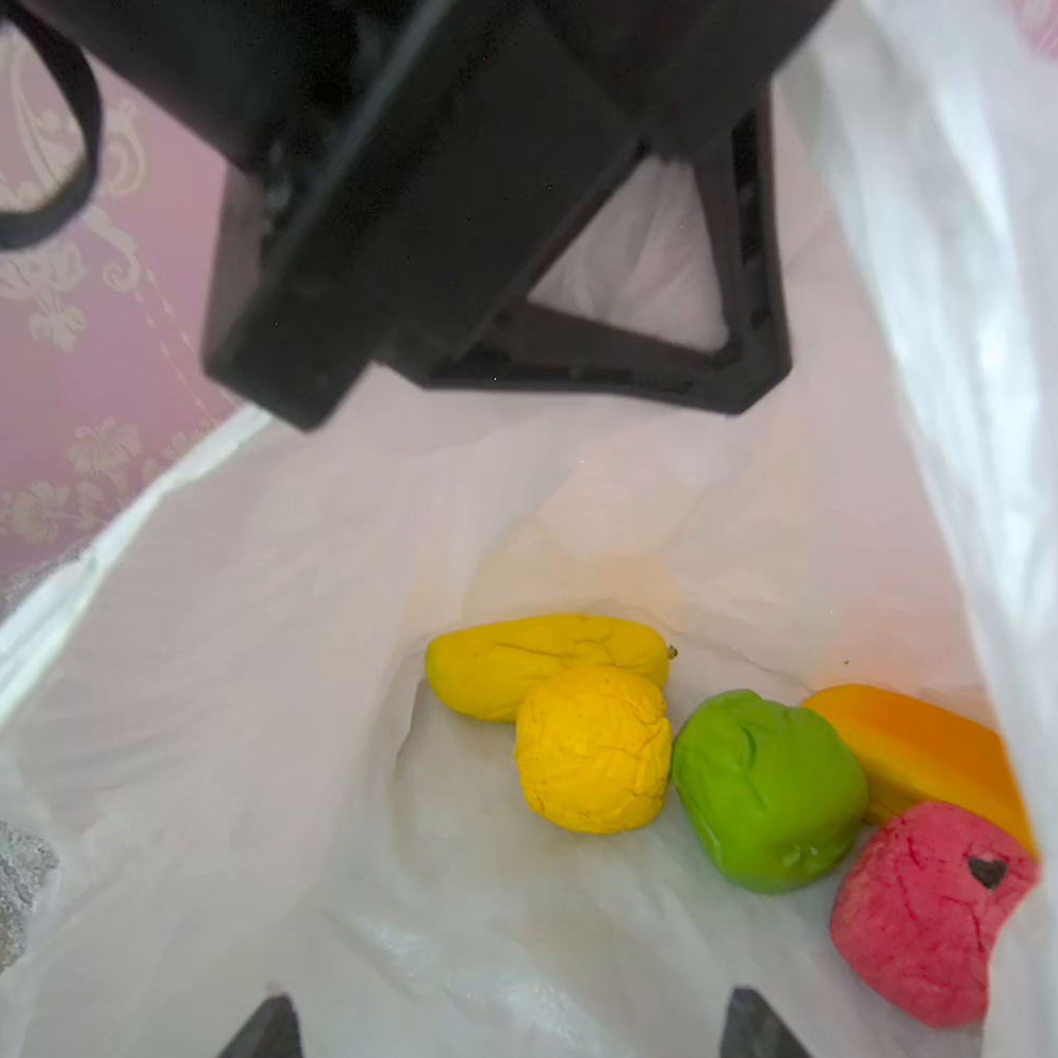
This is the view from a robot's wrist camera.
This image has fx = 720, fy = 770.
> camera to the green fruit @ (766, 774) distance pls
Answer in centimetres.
Approx. 27.8 centimetres
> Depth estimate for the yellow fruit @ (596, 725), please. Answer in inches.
Approx. 11.6 inches
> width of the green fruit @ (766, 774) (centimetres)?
Approx. 6.7 centimetres
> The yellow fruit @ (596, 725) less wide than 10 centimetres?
Yes
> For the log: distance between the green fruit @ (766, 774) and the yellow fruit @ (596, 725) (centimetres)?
Approx. 6.8 centimetres
